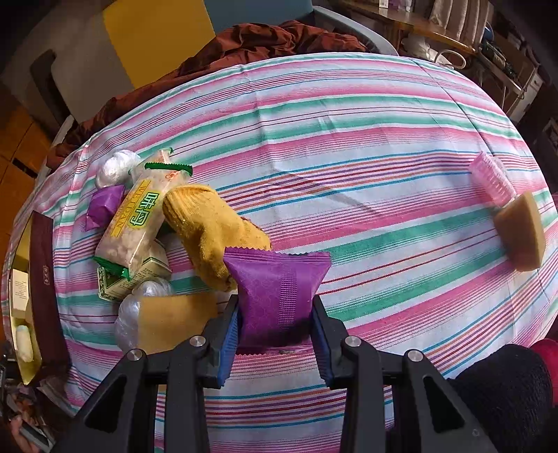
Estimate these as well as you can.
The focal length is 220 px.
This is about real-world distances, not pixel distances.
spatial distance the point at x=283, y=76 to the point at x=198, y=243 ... 27.4 centimetres
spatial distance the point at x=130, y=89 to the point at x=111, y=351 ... 95.6 centimetres
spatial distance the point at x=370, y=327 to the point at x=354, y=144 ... 17.3 centimetres
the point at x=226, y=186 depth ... 19.5 centimetres
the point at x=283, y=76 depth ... 24.1 centimetres
